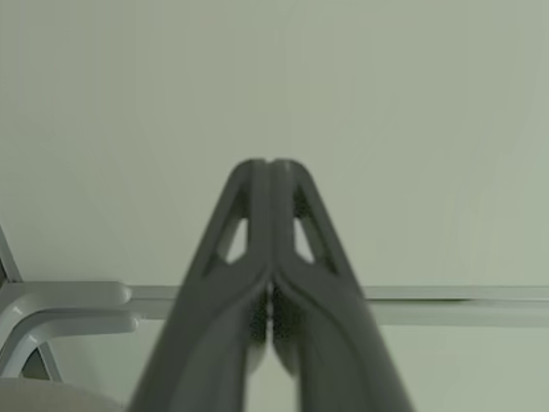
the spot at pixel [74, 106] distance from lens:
0.739 meters
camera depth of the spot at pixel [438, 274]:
0.897 meters
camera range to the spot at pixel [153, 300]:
0.956 meters
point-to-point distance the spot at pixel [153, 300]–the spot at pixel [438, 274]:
0.407 meters
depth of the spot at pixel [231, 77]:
0.705 meters
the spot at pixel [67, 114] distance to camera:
0.747 meters
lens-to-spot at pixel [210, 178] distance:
0.802 meters
